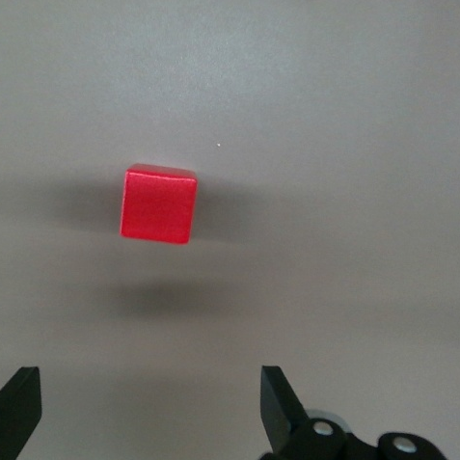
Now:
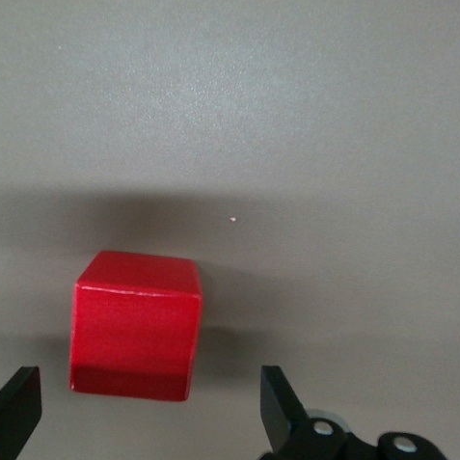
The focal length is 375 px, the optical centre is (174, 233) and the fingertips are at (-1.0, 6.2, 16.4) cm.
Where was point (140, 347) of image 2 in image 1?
[161, 209]
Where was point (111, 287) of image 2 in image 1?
[146, 174]
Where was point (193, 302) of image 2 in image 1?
[192, 183]
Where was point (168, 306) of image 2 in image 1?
[177, 185]
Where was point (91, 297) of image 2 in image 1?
[134, 179]
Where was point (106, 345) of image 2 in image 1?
[142, 208]
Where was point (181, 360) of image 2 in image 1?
[185, 217]
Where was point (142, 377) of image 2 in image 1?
[162, 227]
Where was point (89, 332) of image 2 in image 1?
[132, 199]
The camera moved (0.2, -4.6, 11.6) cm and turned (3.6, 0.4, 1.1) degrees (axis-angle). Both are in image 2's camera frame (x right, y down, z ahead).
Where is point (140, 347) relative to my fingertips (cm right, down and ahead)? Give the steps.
In image 1: (161, 209)
Lens distortion: small
Without the rotation = (161, 209) rotated by (-3.6, -0.4, -1.1) degrees = (158, 233)
Disparity in y = 233 - 347 = -114 px
Pixels from centre = 233 - 233 = 0 px
Depth = (focal length · move down - pixels from centre · move ahead) / disparity = (375 · (-4.6) - 0 · 11.6) / (-114) = (-1725 - 0) / (-114) = -1725 / (-114) = 15.1 cm
Right of the camera = (x - centre x) · depth / focal length = (140 - 174) · 15.1 / 375 = -1.4 cm
Down from the camera = (y - centre y) · depth / focal length = (347 - 233) · 15.1 / 375 = 4.6 cm
Offset = (right, down, depth) - fingertips = (-1.4, 4.6, 15.1) - (-1.0, 6.2, 16.4) = (-0.4, -1.6, -1.3) cm
Between the fingers? maybe
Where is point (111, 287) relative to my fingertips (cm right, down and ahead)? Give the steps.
In image 1: (146, 174)
Lens distortion: small
Without the rotation = (146, 174) rotated by (-3.6, -0.4, -1.1) degrees = (143, 198)
Disparity in y = 198 - 287 = -89 px
Pixels from centre = 198 - 233 = -35 px
Depth = (focal length · move down - pixels from centre · move ahead) / disparity = (375 · (-4.6) - (-35) · 11.6) / (-89) = (-1725 - (-406)) / (-89) = -1319 / (-89) = 14.8 cm
Right of the camera = (x - centre x) · depth / focal length = (111 - 174) · 14.8 / 375 = -2.5 cm
Down from the camera = (y - centre y) · depth / focal length = (287 - 233) · 14.8 / 375 = 2.1 cm
Offset = (right, down, depth) - fingertips = (-2.5, 2.1, 14.8) - (-1.0, 6.2, 16.4) = (-1.5, -4.1, -1.6) cm
Between the fingers? no
